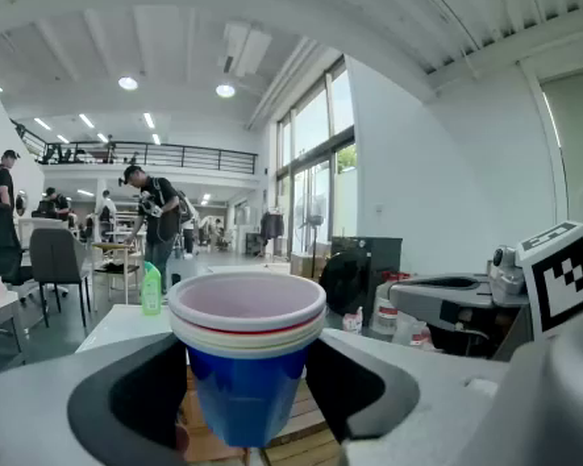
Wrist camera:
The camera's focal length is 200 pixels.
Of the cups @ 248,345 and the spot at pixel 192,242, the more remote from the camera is the spot at pixel 192,242.
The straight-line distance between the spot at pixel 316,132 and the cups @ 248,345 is 16 feet.
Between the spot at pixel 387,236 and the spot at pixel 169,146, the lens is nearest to the spot at pixel 387,236.
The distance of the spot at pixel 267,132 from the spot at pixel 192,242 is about 14 feet.
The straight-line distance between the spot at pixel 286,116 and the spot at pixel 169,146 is 13 feet.
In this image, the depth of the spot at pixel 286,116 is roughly 18 feet.
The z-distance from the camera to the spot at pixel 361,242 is 6 feet.
